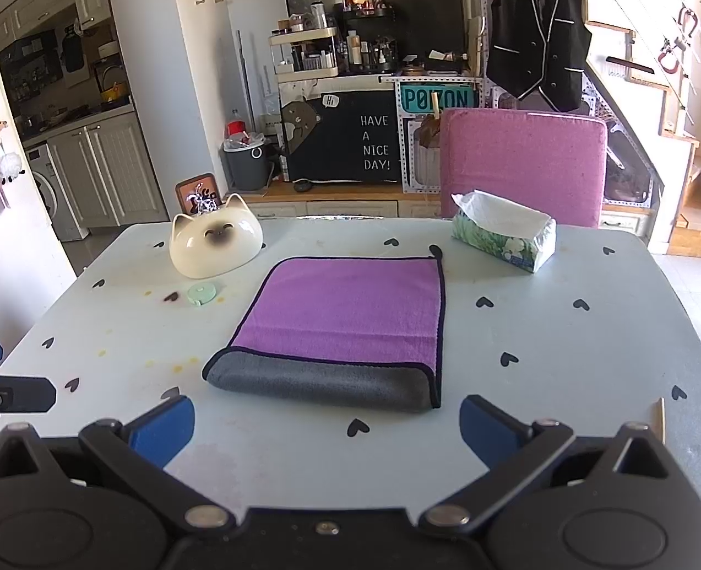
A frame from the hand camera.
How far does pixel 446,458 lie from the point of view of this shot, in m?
That's 0.396 m.

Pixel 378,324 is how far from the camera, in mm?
About 570 mm.

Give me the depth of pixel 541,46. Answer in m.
I'd estimate 1.377 m.

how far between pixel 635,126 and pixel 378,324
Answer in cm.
184.8 cm

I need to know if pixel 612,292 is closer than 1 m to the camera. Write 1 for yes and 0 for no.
1

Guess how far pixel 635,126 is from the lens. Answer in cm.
The camera is 152.4 cm from pixel 635,126.

